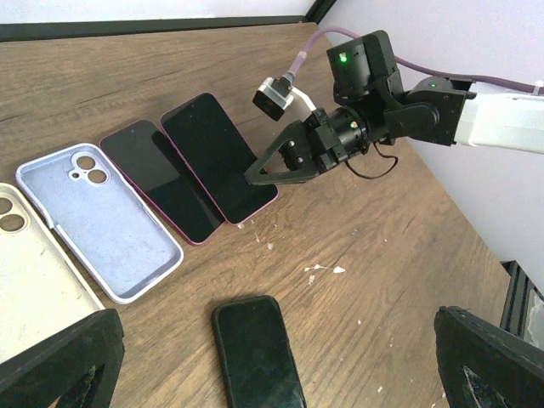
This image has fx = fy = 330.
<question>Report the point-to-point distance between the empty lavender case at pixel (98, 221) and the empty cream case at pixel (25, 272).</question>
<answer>6.8 centimeters.</answer>
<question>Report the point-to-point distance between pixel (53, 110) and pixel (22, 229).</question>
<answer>13.3 centimeters.</answer>
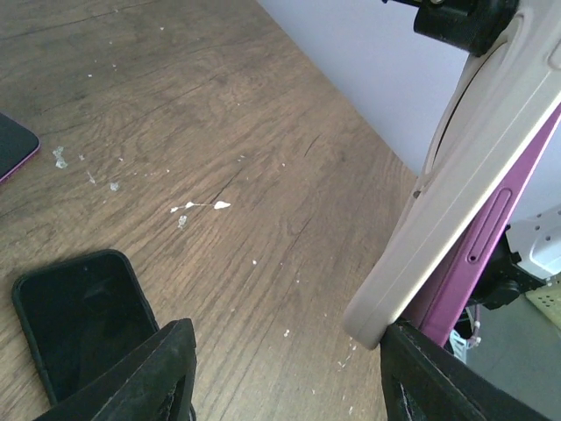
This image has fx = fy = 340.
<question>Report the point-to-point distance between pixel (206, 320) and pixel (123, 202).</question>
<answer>12.7 centimeters.</answer>
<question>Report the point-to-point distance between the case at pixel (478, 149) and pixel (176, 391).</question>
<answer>9.3 centimeters.</answer>
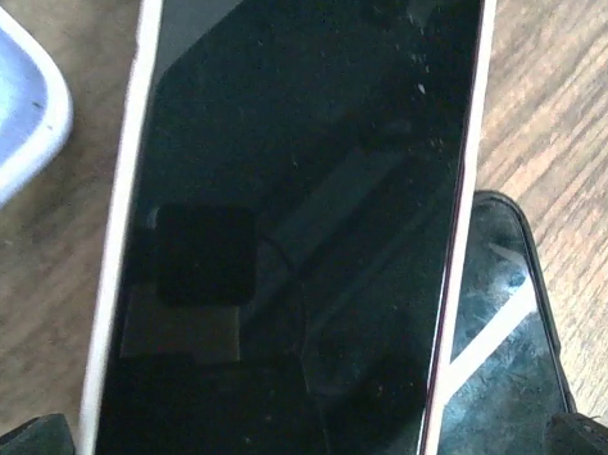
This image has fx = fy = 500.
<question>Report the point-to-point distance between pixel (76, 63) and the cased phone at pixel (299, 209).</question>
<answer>6.0 centimeters.</answer>
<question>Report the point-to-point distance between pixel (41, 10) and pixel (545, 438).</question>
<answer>13.6 centimeters.</answer>
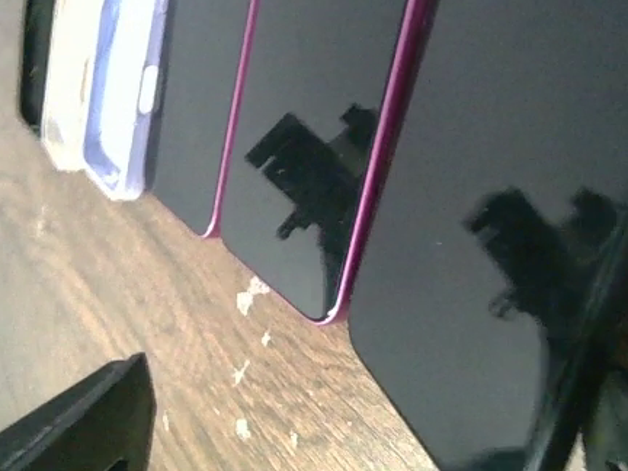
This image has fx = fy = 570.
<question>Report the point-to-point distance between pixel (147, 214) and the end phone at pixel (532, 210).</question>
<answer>20.8 centimeters.</answer>
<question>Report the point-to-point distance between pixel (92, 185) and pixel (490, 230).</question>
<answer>27.8 centimeters.</answer>
